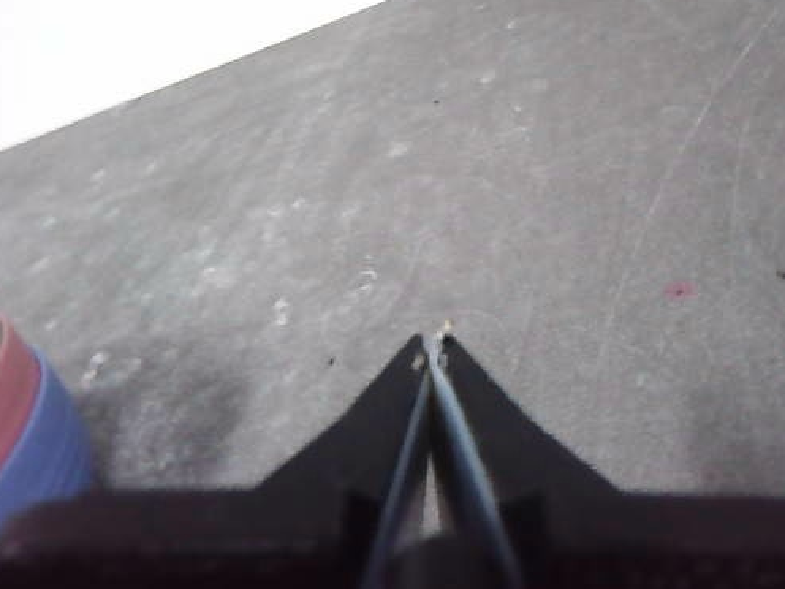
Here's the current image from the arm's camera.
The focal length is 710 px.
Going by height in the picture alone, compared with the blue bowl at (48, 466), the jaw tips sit higher.
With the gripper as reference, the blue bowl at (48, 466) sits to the left.
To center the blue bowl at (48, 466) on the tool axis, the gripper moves 0.140 meters to the left and 0.108 meters down.
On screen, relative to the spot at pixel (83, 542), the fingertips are higher.
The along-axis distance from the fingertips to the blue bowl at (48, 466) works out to 0.096 meters.
